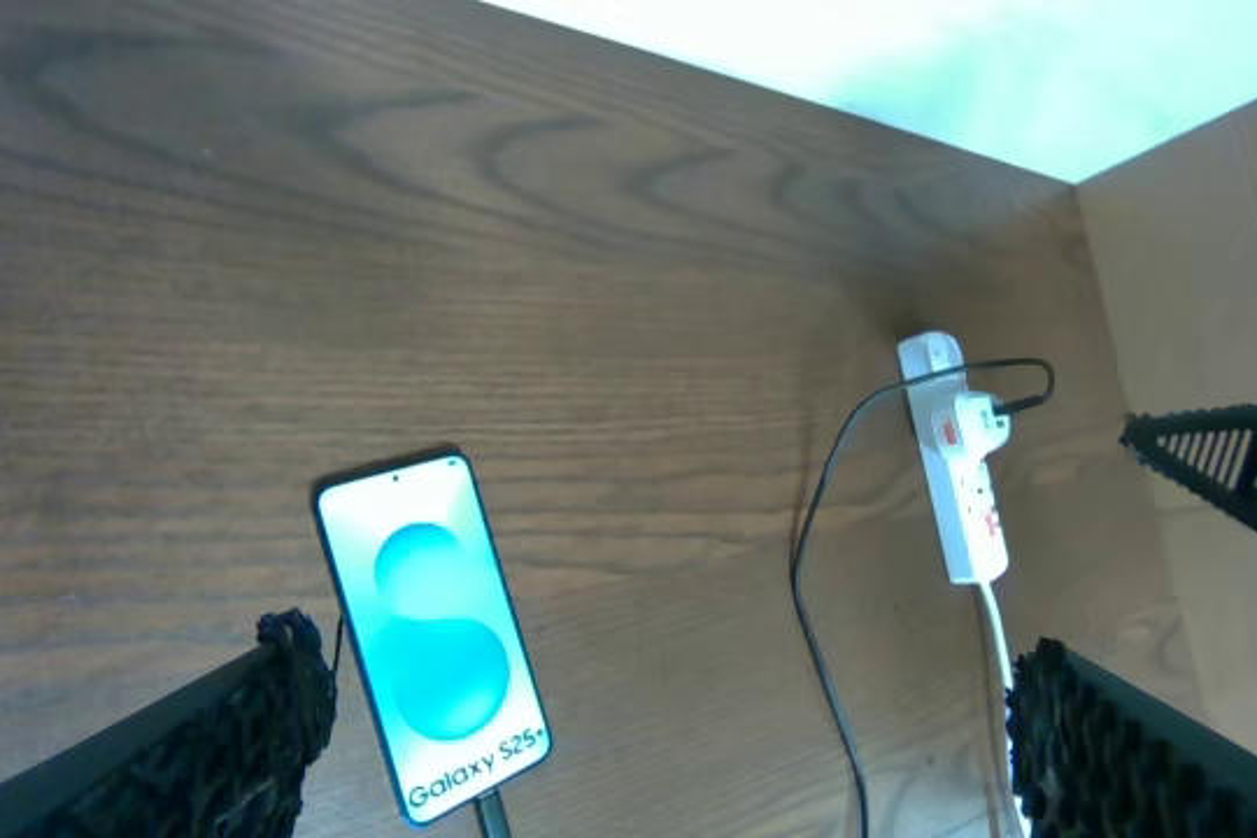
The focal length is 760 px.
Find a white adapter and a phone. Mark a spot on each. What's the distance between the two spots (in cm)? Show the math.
White adapter: at (962, 429), depth ≈ 57.2 cm
Phone: at (399, 508), depth ≈ 35.2 cm
Offset in the image plane ≈ 34.8 cm
Depth offset = 57.2 - 35.2 = 22.0 cm
Straight-line distance = √(offset in the image plane² + depth offset²) = √(34.8² + 22.0²) = 41.2 cm
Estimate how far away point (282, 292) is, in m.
0.348
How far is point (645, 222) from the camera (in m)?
0.493
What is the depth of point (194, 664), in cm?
29.9
